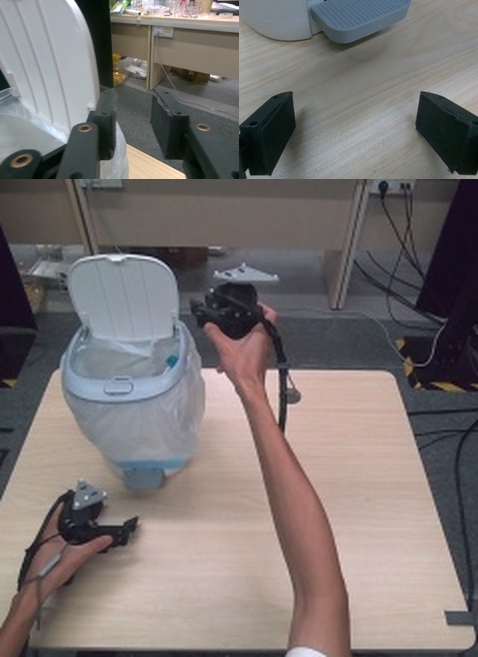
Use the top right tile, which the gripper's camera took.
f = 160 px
> When you look at this picture and think about how far things are from the camera, which would you say is nearer, the spot at column 339, row 32 or the spot at column 360, row 75? Return JSON.
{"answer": "spot at column 339, row 32"}
> What depth would a depth sensor at the camera report for the grey ribbed pedal @ column 360, row 17? (Unit: mm) A rough figure will do. Return JSON.
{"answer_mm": 110}
> Calculate the distance from the grey ribbed pedal @ column 360, row 17 to the spot at column 360, row 75. (Unit: mm) A rough figure will do. Return JSON.
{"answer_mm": 41}
